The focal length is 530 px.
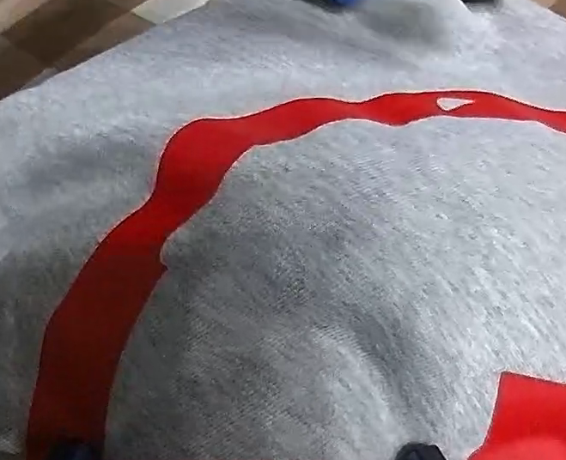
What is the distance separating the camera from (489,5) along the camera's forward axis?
0.137 metres

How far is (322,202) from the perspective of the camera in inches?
4.34

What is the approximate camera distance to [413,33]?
0.181m

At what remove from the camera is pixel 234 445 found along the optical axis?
9.3 centimetres

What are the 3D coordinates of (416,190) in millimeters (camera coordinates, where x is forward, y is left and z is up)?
(112, -29, 9)

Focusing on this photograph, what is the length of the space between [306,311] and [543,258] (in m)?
0.055

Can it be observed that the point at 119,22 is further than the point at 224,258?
Yes

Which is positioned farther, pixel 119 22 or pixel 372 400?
pixel 119 22

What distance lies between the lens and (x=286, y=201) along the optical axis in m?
0.111

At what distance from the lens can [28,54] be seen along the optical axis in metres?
0.269

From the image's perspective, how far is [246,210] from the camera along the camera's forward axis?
112 millimetres

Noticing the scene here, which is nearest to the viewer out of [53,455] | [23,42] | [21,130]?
[53,455]

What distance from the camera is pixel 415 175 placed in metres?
0.115

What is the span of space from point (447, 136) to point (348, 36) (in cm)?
7.3

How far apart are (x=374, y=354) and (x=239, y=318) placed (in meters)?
0.027

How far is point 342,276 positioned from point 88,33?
0.803 feet

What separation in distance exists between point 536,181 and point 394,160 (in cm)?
3.7

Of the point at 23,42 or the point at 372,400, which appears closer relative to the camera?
the point at 372,400

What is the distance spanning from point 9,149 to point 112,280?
3.01 inches

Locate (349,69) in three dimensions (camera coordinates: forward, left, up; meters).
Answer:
(0.170, -0.022, 0.053)

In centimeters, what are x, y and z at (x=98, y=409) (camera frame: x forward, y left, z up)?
(10.0, 3.8, -3.7)

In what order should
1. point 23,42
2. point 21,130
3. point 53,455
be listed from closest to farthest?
point 53,455
point 21,130
point 23,42

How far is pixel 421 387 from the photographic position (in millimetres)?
97
